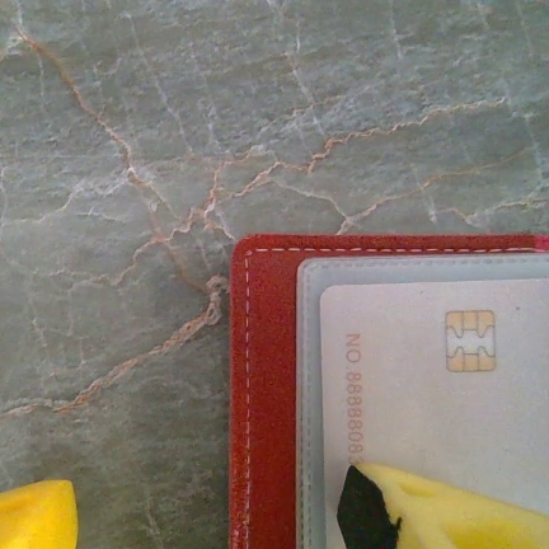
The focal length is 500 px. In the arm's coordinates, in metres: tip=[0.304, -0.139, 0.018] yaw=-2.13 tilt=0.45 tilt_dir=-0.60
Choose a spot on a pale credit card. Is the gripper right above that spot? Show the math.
Pale credit card: at (467, 380)
Spot straight below the gripper: (210, 475)
Gap right in the image ≈ 0.047 m
Gap up in the image ≈ 0.020 m
Image right, in the arm's axes = (cos(yaw), sin(yaw)) = (cos(-2.13), sin(-2.13)) = (-0.531, -0.848)
Image up, in the arm's axes = (-sin(yaw), cos(yaw)) = (0.848, -0.531)
Move = gap right × image right + gap up × image up = 0.047 × (-0.531, -0.848) + 0.020 × (0.848, -0.531) = (-0.008, -0.050) m
Goal = tip + move = (0.304, -0.139) + (-0.008, -0.050) = (0.296, -0.189) m
Length of the move = √((-0.008)² + (-0.050)²) = 0.051 m
Lined up (within 0.02 m)? 0.051 ≥ 0.02, so no
